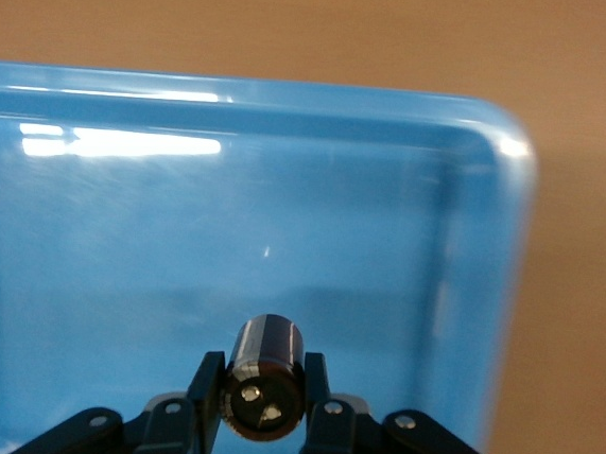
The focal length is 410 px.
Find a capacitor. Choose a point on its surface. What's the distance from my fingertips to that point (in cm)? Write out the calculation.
Where the fingertips would meet: pixel (263, 391), depth ~ 16.4 cm
Capacitor: pixel (264, 371), depth ~ 13.4 cm
Ahead = object depth - fingertip depth = 13.4 - 16.4 = -3.0 cm
Right of the fingertips ~ 0.2 cm
Down from the fingertips ~ -1.8 cm
Total distance = sqrt(ahead**2 + right**2 + down**2) = sqrt((-3.0)**2 + 0.2**2 + (-1.8)**2) = 3.5 cm
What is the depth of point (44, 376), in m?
0.246
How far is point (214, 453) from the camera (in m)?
0.257
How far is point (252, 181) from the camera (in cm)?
22.6
